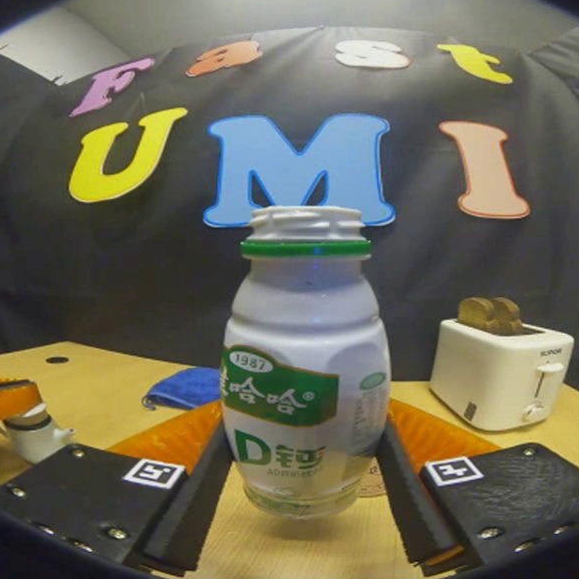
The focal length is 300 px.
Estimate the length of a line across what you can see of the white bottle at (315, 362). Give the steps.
Real size ≈ 5.6 cm
Edges: (222, 362), (389, 362)
Size in pixels = 389 - 222 = 167 px
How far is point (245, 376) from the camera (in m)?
0.09
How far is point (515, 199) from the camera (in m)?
0.44
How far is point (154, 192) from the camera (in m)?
0.56
